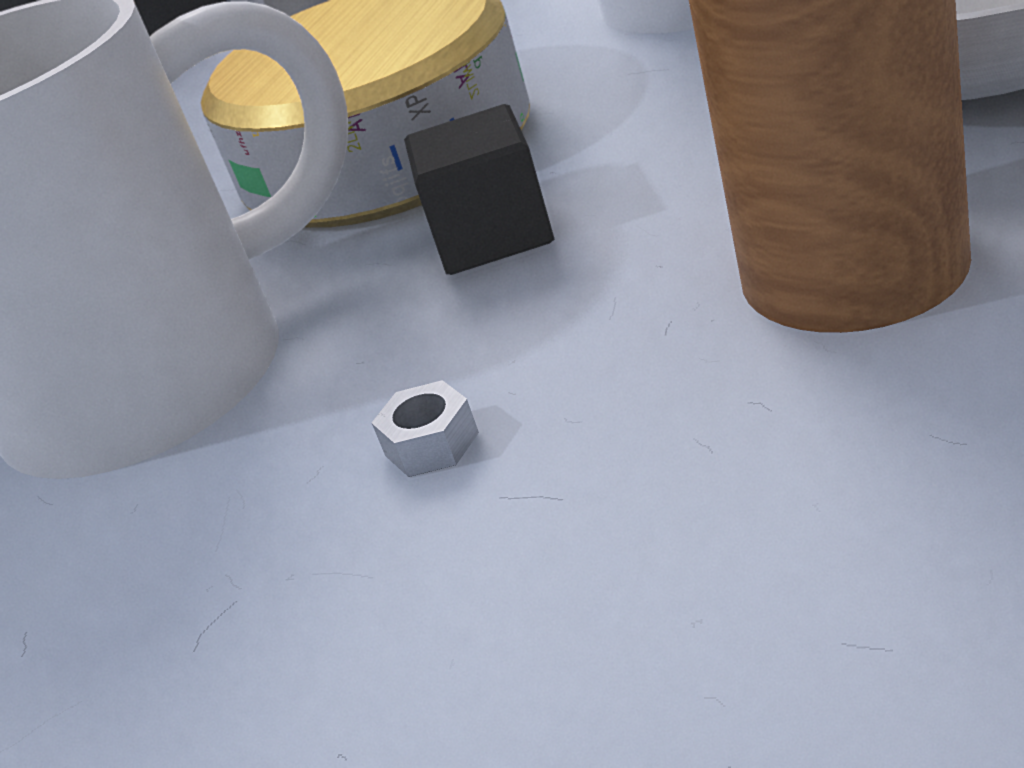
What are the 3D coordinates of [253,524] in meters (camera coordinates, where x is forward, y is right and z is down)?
(0.231, -0.048, 0.026)

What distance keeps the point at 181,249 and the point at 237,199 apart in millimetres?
110

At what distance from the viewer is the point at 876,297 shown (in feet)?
0.74

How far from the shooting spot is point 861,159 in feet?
0.69

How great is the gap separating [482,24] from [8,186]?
5.37 inches

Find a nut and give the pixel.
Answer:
(430,439)

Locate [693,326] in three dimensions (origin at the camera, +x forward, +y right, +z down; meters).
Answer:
(0.245, 0.036, -0.011)

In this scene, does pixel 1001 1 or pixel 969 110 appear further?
pixel 1001 1

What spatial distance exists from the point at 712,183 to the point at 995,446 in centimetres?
11.2

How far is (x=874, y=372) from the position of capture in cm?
22.0

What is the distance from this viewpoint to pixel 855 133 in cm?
20.7

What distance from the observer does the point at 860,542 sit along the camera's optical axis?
0.618ft

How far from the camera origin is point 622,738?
0.17 m

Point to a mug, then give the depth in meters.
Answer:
(135,230), 0.240 meters

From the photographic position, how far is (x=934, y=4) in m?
0.20

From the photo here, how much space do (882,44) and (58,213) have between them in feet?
0.48

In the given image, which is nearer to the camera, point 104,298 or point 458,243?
point 104,298

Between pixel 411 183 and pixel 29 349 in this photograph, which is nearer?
pixel 29 349

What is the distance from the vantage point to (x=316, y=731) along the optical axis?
0.19 metres
